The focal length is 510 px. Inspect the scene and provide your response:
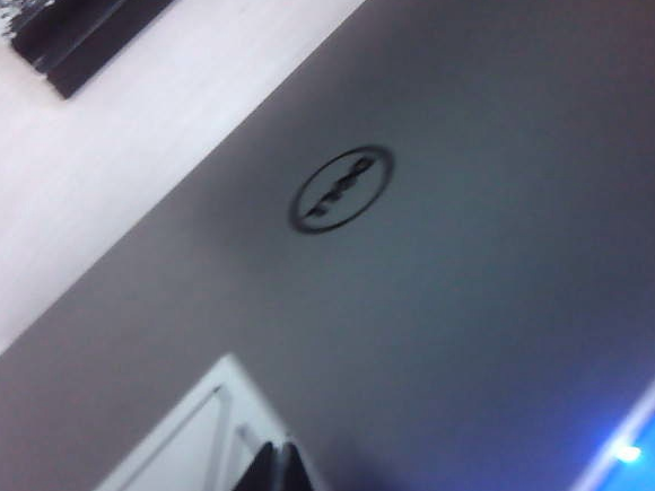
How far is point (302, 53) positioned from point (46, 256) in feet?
0.557

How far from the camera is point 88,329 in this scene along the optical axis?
215 mm

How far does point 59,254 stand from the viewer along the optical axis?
0.255 meters

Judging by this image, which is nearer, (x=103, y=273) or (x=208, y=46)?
(x=103, y=273)

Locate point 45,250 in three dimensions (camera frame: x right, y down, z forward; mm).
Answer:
(-139, 2, 254)

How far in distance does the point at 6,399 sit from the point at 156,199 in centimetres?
11.2

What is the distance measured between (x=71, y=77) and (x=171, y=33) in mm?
55

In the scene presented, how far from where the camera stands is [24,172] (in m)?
0.254

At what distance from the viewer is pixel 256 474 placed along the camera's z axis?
0.085m

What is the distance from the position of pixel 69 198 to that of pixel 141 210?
3.4cm

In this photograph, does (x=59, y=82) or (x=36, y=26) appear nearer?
(x=36, y=26)

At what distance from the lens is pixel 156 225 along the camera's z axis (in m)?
0.245

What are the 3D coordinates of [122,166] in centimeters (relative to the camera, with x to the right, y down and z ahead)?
(-10.4, -4.0, 26.3)

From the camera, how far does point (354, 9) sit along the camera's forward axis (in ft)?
0.946

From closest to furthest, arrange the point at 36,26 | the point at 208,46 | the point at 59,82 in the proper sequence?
the point at 36,26
the point at 59,82
the point at 208,46

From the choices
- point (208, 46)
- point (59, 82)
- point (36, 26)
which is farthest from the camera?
point (208, 46)

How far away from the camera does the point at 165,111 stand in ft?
0.881

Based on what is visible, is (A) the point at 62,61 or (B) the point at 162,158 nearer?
(A) the point at 62,61

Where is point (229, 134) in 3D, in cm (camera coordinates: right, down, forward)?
(-5.1, -5.8, 27.1)

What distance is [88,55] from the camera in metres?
0.251

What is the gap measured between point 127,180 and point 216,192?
0.203 ft

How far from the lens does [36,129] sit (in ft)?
0.841

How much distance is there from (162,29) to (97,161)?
0.076m
